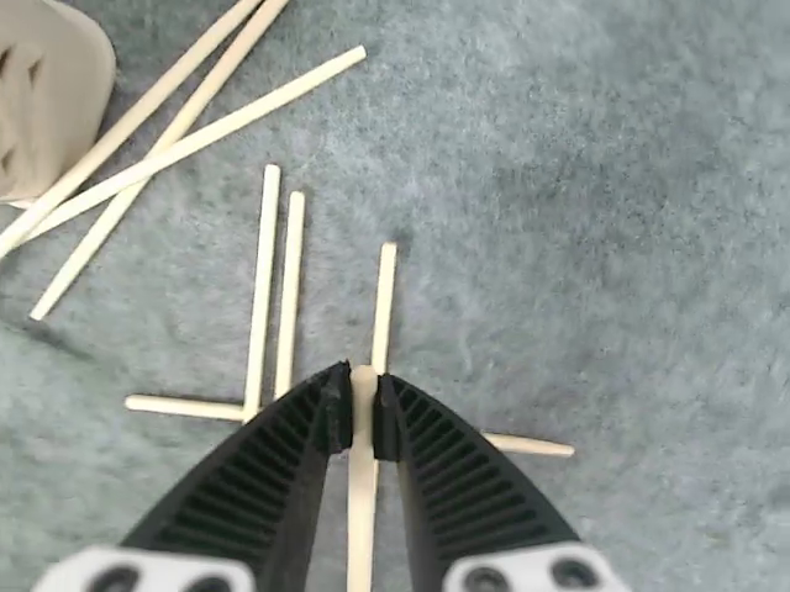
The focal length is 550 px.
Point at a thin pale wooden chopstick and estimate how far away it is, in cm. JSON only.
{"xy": [291, 268], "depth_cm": 22.6}
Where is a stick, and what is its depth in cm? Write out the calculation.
Location: (210, 135)
Endpoints: (42, 223), (364, 52)
Apparent size = √((364 − 42)² + (223 − 52)²) = 365 px
Real size ≈ 13.7 cm
Distance from the camera = focal length × real size ÷ apparent size = 550 × 13.7 ÷ 365 = 20.6 cm
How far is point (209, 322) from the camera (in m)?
0.226
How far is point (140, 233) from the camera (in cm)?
21.7
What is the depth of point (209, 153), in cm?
21.5
